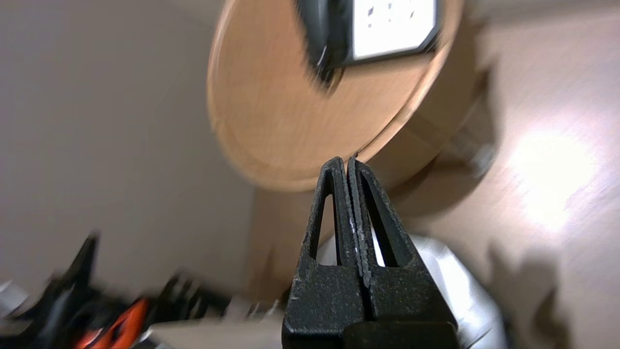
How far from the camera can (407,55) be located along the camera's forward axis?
29.8 cm

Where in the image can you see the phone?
(387,24)

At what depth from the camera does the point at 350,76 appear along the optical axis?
362mm
